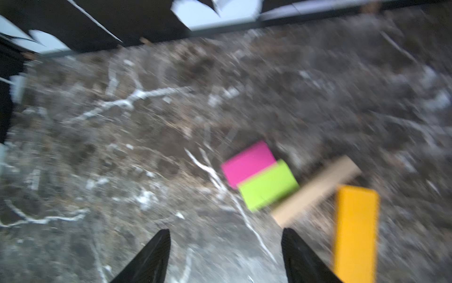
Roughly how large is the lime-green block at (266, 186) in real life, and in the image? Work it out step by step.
Physical size: about 6.1 cm
Edges: (243, 200), (291, 172)
Size in pixels = sqrt((291 - 243)^2 + (200 - 172)^2) = 56 px
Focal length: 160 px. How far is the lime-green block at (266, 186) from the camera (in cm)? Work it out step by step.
Depth = focal length * physical size / size in pixels = 160 * 6.1 / 56 = 17.4 cm
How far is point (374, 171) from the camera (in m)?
0.168
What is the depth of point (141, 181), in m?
0.246
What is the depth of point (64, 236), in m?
0.272
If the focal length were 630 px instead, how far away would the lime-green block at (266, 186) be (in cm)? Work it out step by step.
Depth = focal length * physical size / size in pixels = 630 * 6.1 / 56 = 68.6 cm
